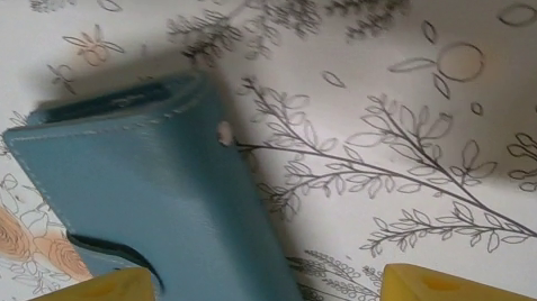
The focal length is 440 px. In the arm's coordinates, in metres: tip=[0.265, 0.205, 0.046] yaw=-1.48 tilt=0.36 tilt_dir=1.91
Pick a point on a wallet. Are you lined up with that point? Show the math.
Wallet: pixel (140, 169)
Where the gripper would land: (309, 184)
Error right in the image ≈ -0.037 m
Error up in the image ≈ 0.013 m
Image right, in the arm's axes = (cos(yaw), sin(yaw)) = (cos(-1.48), sin(-1.48)) = (0.091, -0.996)
Image up, in the arm's axes = (-sin(yaw), cos(yaw)) = (0.996, 0.091)
Move = error right × image right + error up × image up = -0.037 × (0.091, -0.996) + 0.013 × (0.996, 0.091) = (0.010, 0.038) m
New position = tip + move = (0.265, 0.205) + (0.010, 0.038) = (0.275, 0.243) m
Length of the move = √(0.010² + 0.038²) = 0.039 m
Lined up (within 0.02 m)? 0.039 ≥ 0.02, so no
